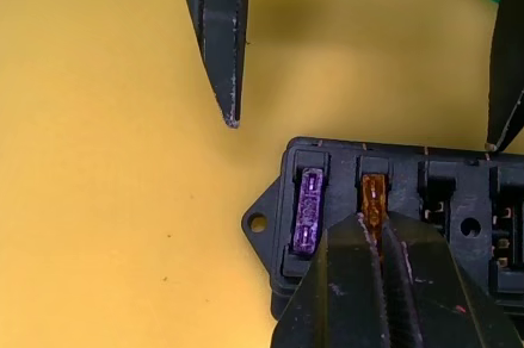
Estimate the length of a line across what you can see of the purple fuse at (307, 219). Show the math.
Real size: about 2.1 cm
Endpoints: (303, 255), (315, 168)
Apparent size = sqrt((315 - 303)^2 + (255 - 168)^2) = 88 px
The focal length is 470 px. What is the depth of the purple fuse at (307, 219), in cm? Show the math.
Distance = focal length * real size / apparent size = 470 * 2.1 / 88 = 11.2 cm
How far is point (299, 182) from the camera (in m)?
0.11
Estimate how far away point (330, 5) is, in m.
0.14
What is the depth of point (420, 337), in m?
0.06
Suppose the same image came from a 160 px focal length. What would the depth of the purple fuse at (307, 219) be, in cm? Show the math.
Distance = focal length * real size / apparent size = 160 * 2.1 / 88 = 3.8 cm
